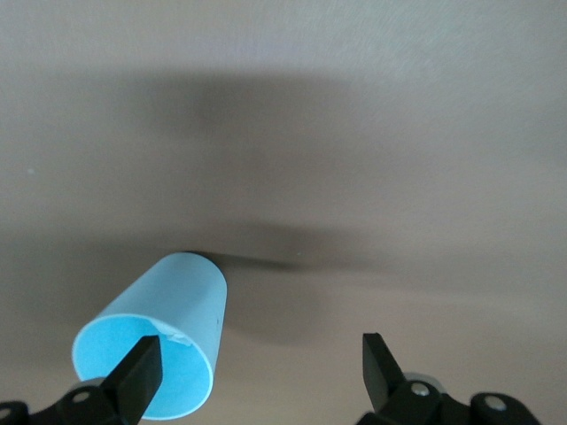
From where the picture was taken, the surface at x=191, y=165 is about 22 centimeters away.
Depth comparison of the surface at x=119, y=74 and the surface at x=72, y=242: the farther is the surface at x=72, y=242.
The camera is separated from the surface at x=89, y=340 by 20 centimeters.
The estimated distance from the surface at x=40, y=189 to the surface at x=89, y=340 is 12 centimeters.
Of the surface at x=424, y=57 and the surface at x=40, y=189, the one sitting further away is the surface at x=40, y=189.
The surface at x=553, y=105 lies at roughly 19 centimeters from the camera.
